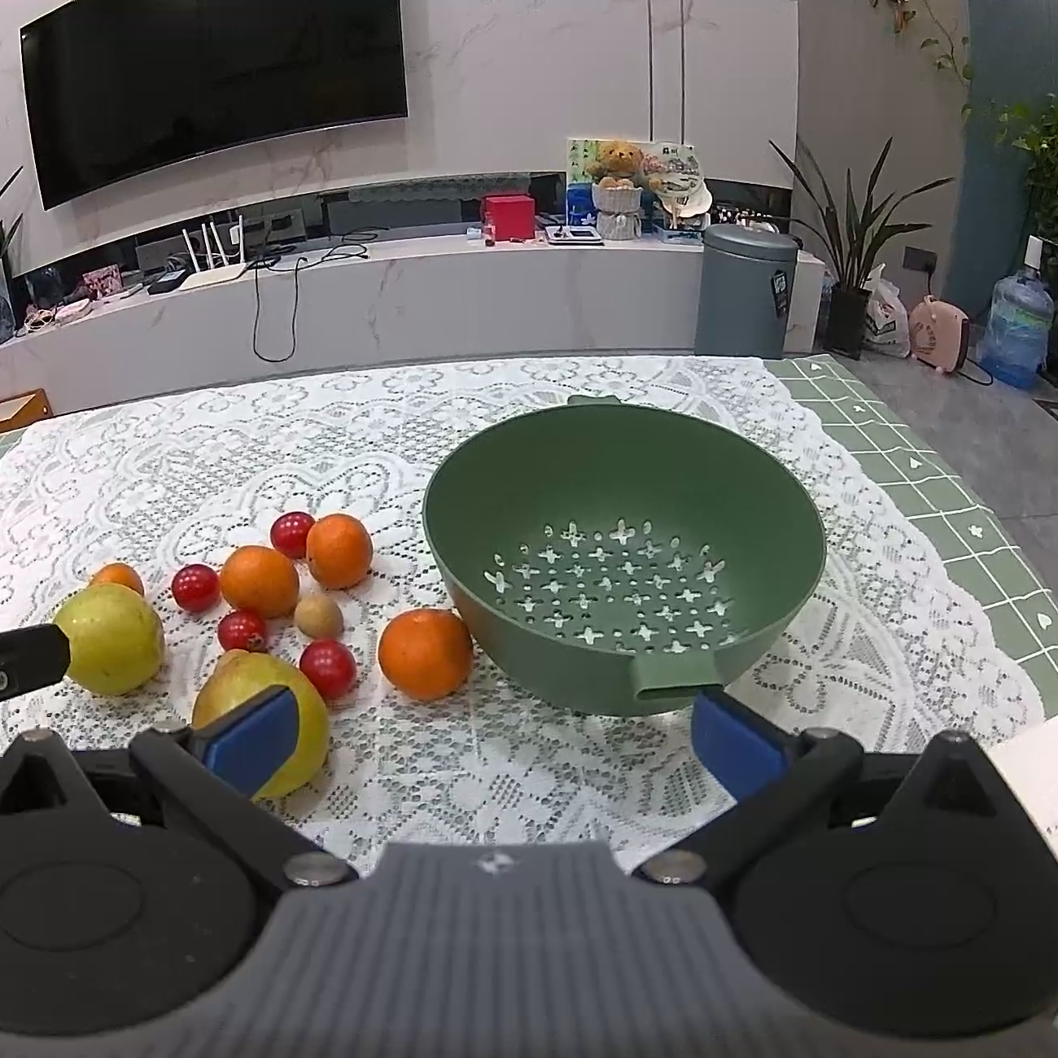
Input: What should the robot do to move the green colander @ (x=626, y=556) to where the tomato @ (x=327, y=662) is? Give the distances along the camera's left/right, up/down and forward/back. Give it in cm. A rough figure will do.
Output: left: 16 / down: 5 / back: 8
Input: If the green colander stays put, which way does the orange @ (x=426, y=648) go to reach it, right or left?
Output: right
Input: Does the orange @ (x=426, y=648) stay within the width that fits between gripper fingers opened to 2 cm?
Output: no
